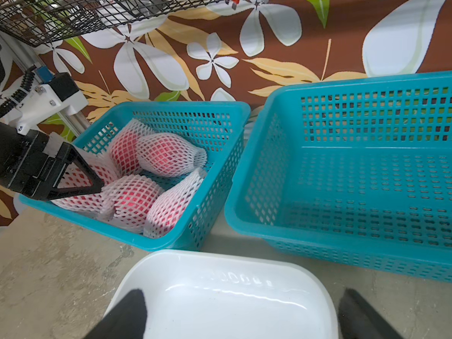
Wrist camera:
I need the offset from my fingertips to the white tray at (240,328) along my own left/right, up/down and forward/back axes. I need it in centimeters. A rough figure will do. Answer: left by 0 cm / down by 21 cm / forward by 12 cm
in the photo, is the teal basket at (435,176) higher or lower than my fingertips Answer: higher
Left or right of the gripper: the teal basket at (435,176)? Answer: right
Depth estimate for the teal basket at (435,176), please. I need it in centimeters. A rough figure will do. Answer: 36 cm
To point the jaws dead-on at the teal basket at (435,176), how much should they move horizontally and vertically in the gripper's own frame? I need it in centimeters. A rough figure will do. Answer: right by 27 cm / down by 9 cm
